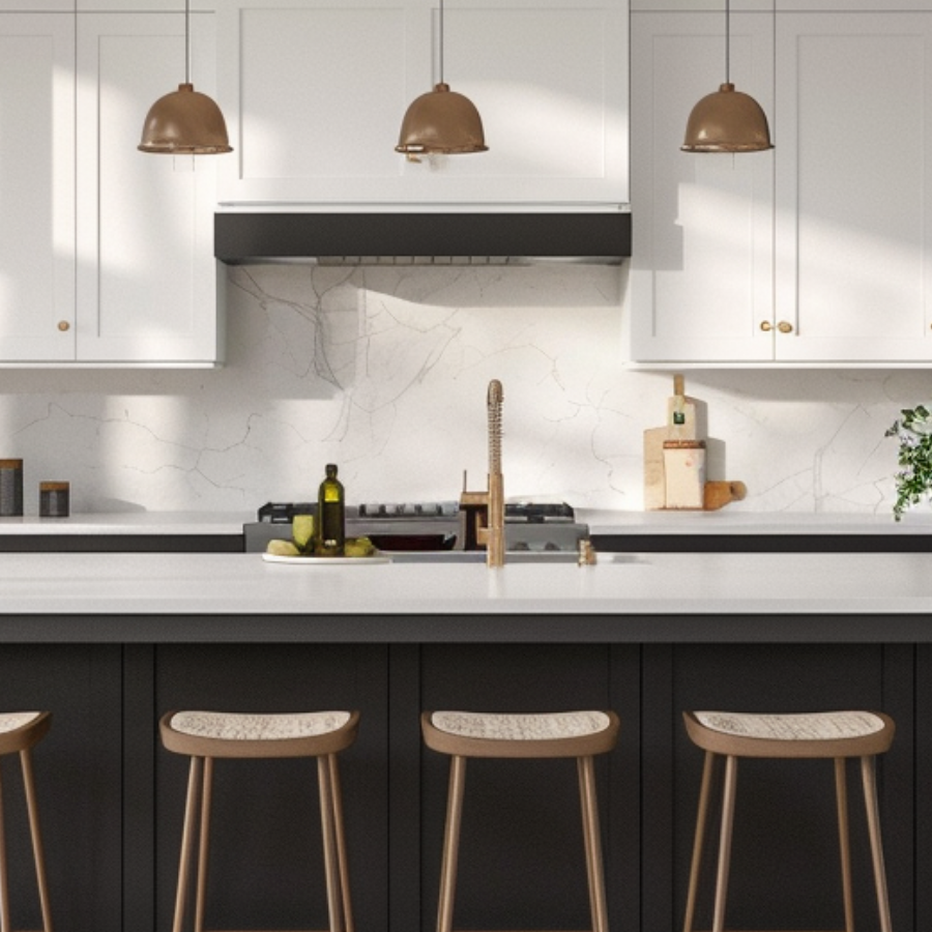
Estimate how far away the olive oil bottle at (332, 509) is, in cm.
367.0
